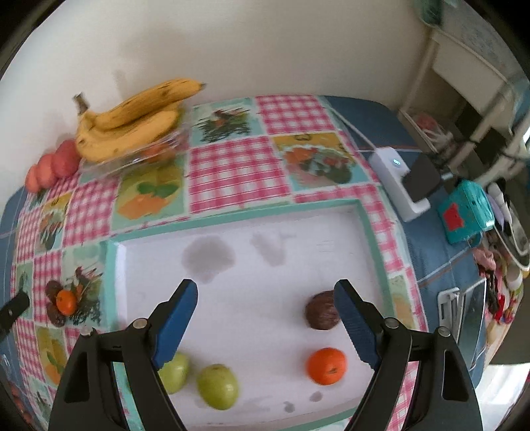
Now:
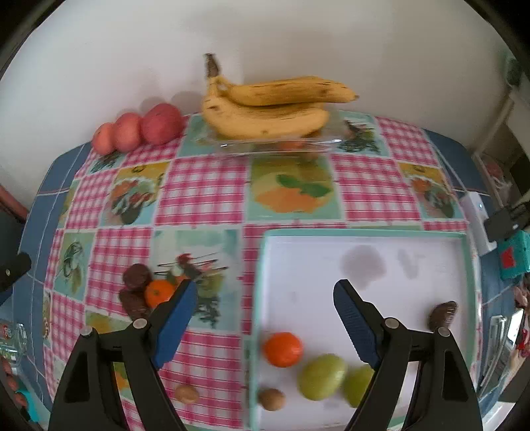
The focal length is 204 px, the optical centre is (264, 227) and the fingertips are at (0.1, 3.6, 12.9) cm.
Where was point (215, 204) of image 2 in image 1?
[94, 222]
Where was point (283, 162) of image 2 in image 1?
[146, 170]
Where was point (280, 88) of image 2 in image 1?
[127, 106]
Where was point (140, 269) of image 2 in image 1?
[52, 285]
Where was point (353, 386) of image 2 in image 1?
[200, 385]
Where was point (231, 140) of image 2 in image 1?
[97, 164]
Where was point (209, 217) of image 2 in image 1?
[90, 234]
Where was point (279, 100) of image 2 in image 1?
[131, 116]
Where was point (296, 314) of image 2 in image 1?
[146, 311]
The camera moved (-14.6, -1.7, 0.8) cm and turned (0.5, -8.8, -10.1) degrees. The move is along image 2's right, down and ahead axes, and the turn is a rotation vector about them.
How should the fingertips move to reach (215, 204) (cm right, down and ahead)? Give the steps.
Match in image 1: (94, 222)
Lens distortion: too large to triangulate
Depth ≈ 24.8 cm
Right of the camera ≈ -6.1 cm
Down from the camera ≈ -2.9 cm
From the fingertips = (right, down, depth) - fingertips = (-6.1, -2.9, 24.8) - (0.1, 3.6, 12.9) = (-6.2, -6.5, 11.9) cm
Would the fingertips close on that exact spot? no
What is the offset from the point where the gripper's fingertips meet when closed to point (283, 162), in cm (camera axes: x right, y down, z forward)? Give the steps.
Match in image 1: (146, 170)
Lens distortion: too large to triangulate
Depth ≈ 27.7 cm
Right of the camera ≈ 2.7 cm
Down from the camera ≈ -9.3 cm
From the fingertips = (right, down, depth) - fingertips = (2.7, -9.3, 27.7) - (0.1, 3.6, 12.9) = (2.6, -12.9, 14.8) cm
Would the fingertips close on that exact spot? no
